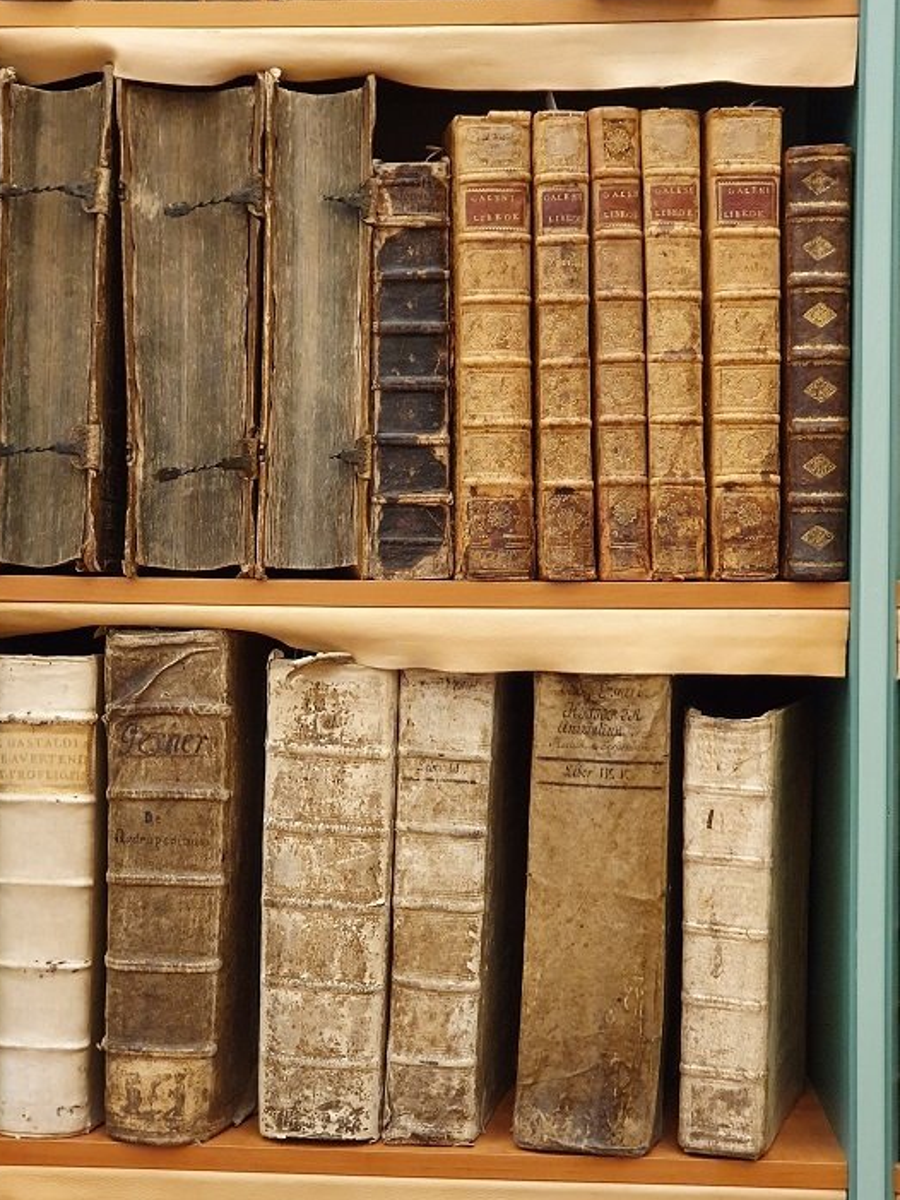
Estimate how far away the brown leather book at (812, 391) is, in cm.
115.0
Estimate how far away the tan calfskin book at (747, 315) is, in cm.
114.9
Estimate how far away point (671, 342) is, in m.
1.154
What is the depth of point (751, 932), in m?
1.149
